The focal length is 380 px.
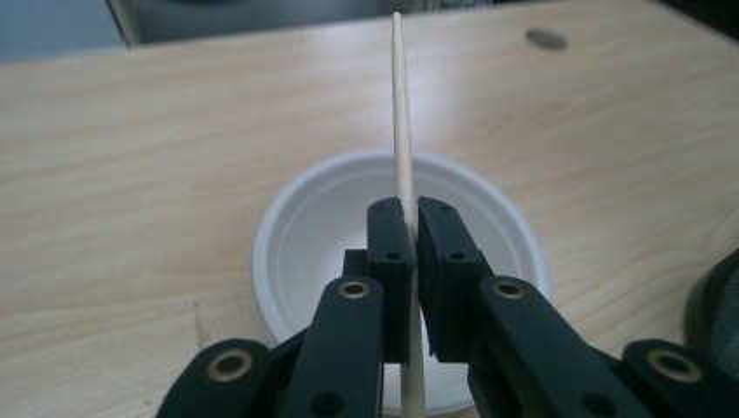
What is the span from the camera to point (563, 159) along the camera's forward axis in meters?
0.292

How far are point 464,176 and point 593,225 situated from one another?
0.115 meters

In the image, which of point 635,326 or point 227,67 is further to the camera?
point 227,67

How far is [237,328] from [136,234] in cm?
8.4

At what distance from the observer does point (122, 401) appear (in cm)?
16.0

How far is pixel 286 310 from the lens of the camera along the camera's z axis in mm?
155

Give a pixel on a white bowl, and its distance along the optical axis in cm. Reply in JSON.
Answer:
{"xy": [297, 234], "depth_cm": 18.4}

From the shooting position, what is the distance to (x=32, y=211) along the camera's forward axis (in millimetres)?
212

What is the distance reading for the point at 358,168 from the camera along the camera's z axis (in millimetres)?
202

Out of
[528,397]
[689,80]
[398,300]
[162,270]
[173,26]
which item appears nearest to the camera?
[528,397]

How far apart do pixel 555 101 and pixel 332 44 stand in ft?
0.706

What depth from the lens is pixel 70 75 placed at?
29.1cm

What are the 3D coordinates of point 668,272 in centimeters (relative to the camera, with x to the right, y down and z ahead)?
(18.8, 4.1, 23.5)

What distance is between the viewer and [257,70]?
0.321m

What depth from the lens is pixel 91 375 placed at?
16.5 cm

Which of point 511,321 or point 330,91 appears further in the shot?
point 330,91

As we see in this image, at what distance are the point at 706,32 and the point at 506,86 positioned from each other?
35.5 centimetres

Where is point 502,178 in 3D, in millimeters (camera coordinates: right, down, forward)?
(97, -21, 271)

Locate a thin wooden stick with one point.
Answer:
(401, 114)
